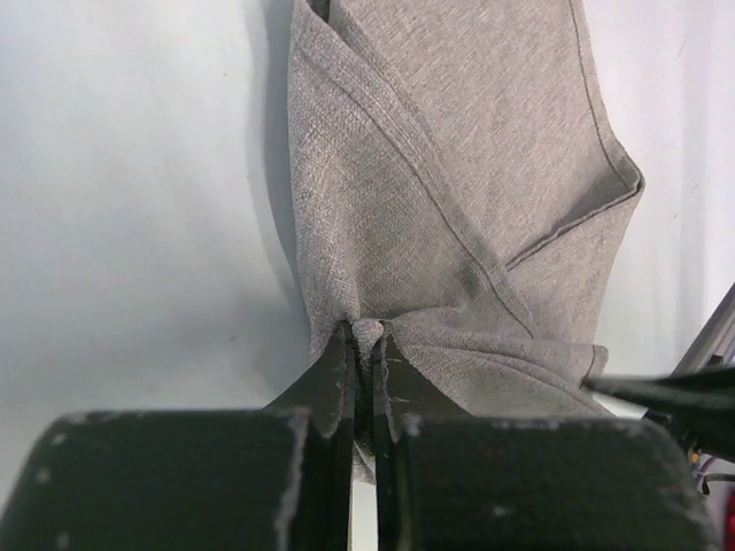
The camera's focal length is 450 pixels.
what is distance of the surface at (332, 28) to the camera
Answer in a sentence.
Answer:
The picture puts the surface at (332, 28) at a depth of 5.6 inches.
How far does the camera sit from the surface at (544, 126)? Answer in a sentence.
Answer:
The z-distance from the camera to the surface at (544, 126) is 9.2 inches.
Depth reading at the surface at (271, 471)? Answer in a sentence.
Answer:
The estimated depth of the surface at (271, 471) from the camera is 1.3 inches.
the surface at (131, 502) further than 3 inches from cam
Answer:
No
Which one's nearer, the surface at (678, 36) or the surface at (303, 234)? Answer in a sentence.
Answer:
Comparing the surface at (678, 36) and the surface at (303, 234), the smaller distance from the camera belongs to the surface at (303, 234).
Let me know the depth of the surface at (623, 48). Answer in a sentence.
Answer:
The depth of the surface at (623, 48) is 11.5 inches.
